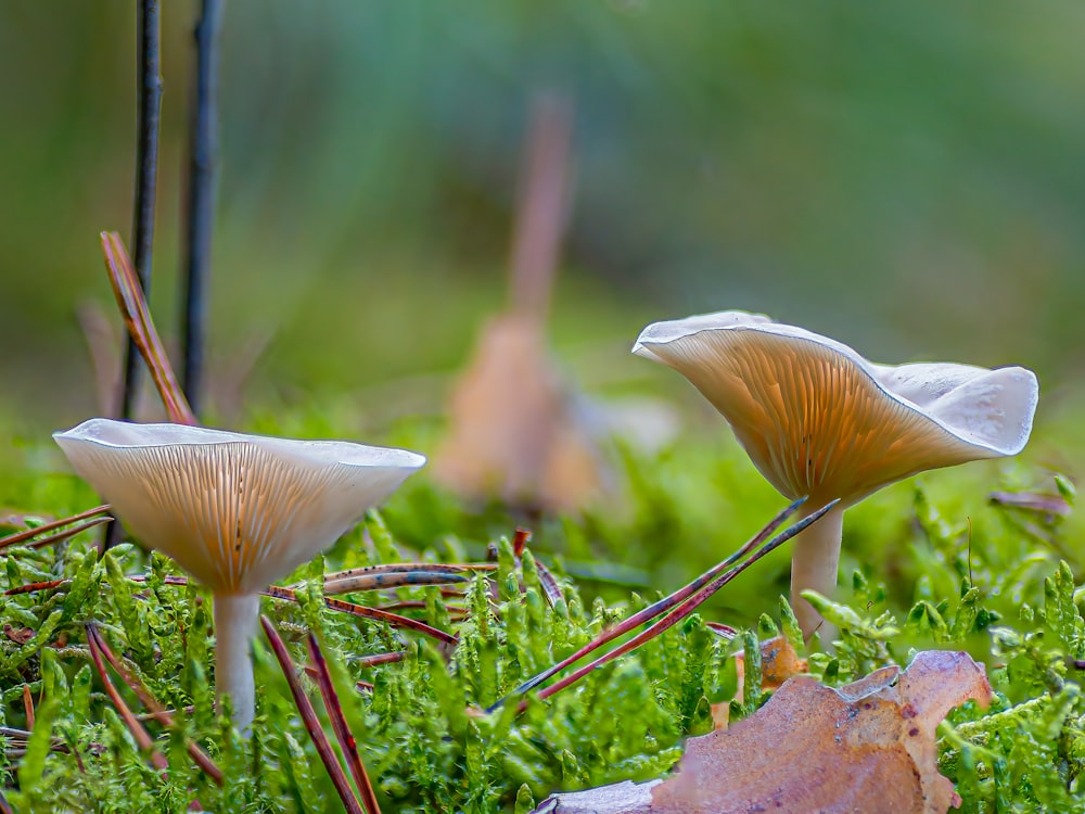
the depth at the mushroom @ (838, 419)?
14.3 cm.

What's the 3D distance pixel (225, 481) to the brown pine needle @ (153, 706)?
2.9 cm.

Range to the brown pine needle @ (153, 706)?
14.4 cm.

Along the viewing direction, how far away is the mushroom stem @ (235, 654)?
13.5 cm.

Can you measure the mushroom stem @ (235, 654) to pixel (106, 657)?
2.1 cm.

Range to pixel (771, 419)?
14.8 cm.

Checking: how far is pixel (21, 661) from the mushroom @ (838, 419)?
9.0 cm.

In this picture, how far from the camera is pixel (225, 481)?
13.1 cm.

